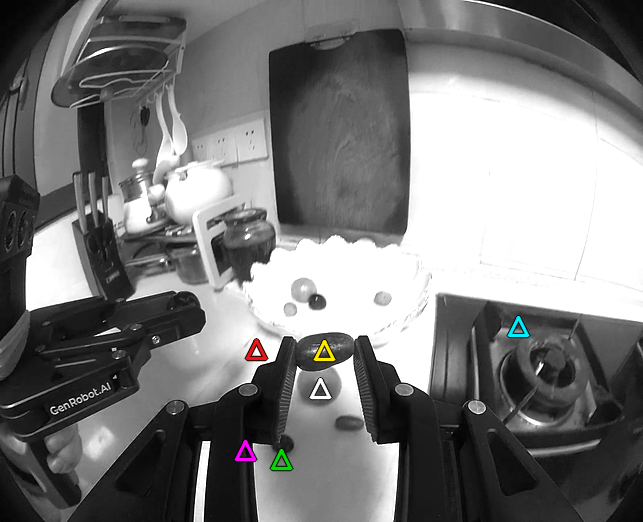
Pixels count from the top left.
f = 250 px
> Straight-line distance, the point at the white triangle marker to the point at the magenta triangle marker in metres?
0.193 meters.
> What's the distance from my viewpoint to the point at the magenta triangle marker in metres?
0.053 meters.
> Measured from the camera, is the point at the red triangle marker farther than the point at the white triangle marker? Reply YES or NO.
YES.
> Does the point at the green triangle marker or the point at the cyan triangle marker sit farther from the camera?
The point at the cyan triangle marker.
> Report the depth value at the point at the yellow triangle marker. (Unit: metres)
0.117 meters.
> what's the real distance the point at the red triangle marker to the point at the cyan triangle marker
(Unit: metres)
0.360 meters.
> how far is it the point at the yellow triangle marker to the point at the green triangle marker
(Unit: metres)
0.166 meters.
